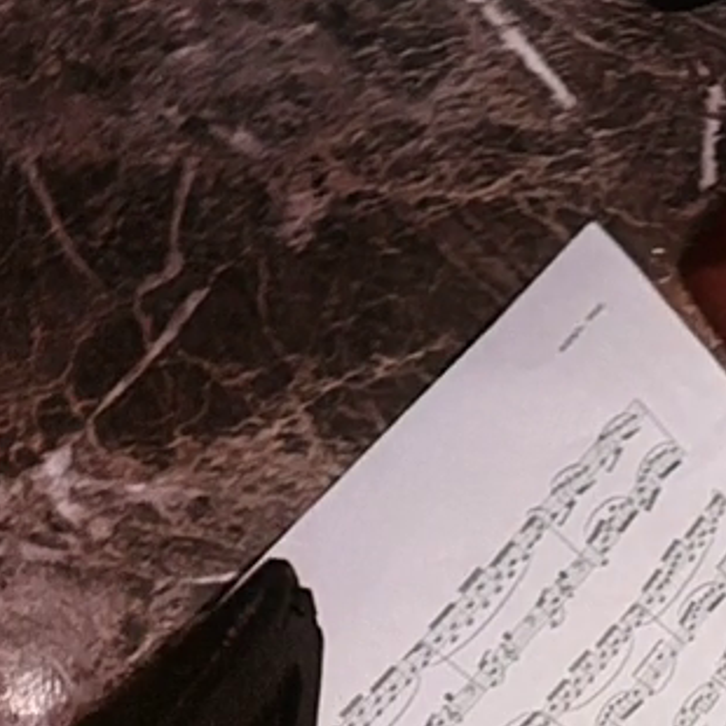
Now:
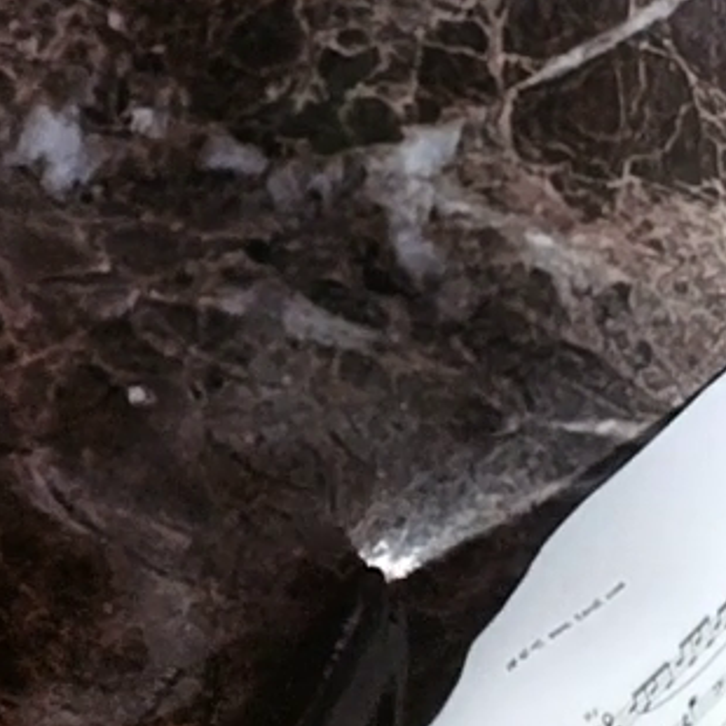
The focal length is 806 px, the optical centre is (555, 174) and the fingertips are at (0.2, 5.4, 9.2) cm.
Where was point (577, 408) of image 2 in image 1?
[200, 569]
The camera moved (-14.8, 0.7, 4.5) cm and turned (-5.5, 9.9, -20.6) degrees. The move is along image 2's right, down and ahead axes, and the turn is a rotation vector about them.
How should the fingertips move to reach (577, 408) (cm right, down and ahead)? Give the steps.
Same point in image 1: (200, 569)
Lens distortion: too large to triangulate
Depth by eye ≈ 11.4 cm
Right of the camera = (x − centre x) × depth ÷ focal length = (577 − 555) × 11.4 ÷ 806 = 0.3 cm
Down from the camera = (y − centre y) × depth ÷ focal length = (408 − 174) × 11.4 ÷ 806 = 3.3 cm
Offset = (right, down, depth) − fingertips = (0.3, 3.3, 11.4) − (0.2, 5.4, 9.2) = (0.1, -2.1, 2.2) cm
Between the fingers? no
